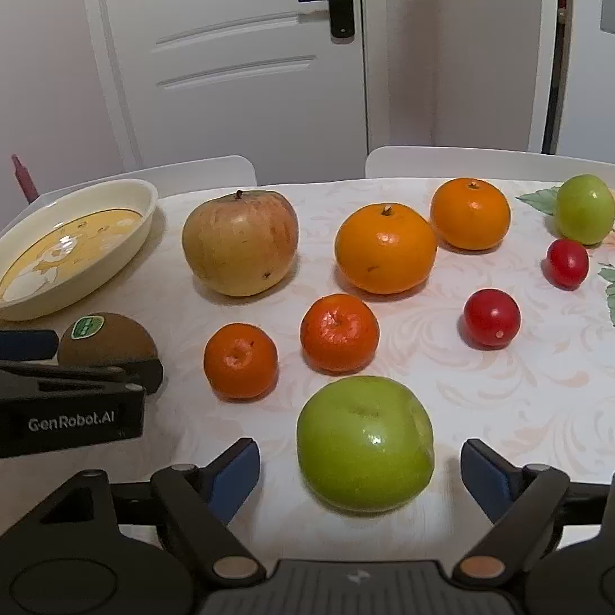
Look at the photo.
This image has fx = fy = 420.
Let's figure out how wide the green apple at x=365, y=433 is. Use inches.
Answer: The green apple at x=365, y=433: about 1.9 inches.
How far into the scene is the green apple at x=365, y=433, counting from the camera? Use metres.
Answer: The depth is 0.137 metres.
